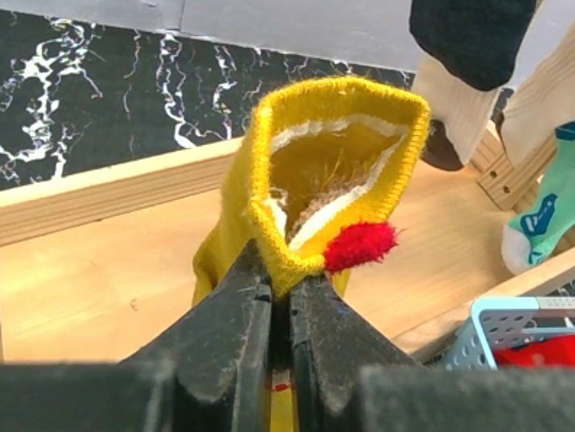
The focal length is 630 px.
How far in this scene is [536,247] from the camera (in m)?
0.57

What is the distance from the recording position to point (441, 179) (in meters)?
0.67

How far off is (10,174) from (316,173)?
45.7 cm

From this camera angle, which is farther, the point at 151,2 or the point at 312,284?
the point at 151,2

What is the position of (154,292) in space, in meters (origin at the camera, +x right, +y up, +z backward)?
(-0.104, -0.059, -0.493)

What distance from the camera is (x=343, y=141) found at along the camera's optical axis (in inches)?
5.57

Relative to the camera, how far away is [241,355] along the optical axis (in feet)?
0.27

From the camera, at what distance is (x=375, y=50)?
77.4 cm

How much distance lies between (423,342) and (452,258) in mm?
151

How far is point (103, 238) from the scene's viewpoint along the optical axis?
1.672 ft

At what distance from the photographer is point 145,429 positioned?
0.03 meters

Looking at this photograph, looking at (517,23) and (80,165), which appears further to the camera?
(80,165)

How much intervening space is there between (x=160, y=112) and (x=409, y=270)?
0.950 feet

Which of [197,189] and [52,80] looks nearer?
[197,189]

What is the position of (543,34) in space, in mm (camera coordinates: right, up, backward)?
(329, 234, -788)

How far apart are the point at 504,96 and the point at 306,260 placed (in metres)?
0.79

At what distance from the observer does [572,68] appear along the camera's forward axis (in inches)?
18.50

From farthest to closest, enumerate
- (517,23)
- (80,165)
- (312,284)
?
(80,165) > (517,23) > (312,284)

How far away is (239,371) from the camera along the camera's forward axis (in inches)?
3.00

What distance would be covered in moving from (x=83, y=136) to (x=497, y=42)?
0.38 metres

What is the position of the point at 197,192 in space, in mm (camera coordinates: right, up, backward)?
(-80, 22, -564)

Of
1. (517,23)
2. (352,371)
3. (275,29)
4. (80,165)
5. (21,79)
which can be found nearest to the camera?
(352,371)
